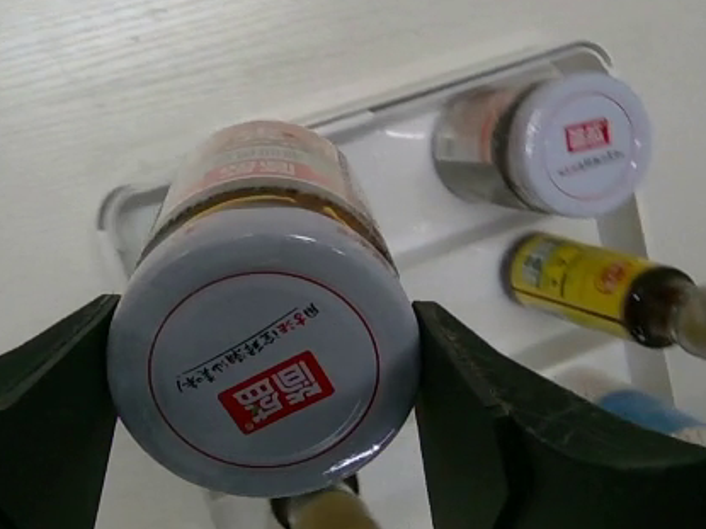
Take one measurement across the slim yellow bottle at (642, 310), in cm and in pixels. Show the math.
Real span ~ 3.4 cm
Edge pixels: (634, 338), (658, 264)
Span in the image = sqrt((658 - 634)**2 + (338 - 264)**2) = 78 px
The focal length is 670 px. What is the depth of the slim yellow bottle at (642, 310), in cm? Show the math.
Depth = focal length * real span / span in the image = 670 * 3.4 / 78 = 29.2 cm
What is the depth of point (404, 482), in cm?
38.9
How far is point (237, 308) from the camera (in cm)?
11.8
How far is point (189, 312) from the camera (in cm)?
11.9
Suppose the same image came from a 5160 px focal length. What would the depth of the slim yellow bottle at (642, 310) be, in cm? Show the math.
Depth = focal length * real span / span in the image = 5160 * 3.4 / 78 = 224.9 cm
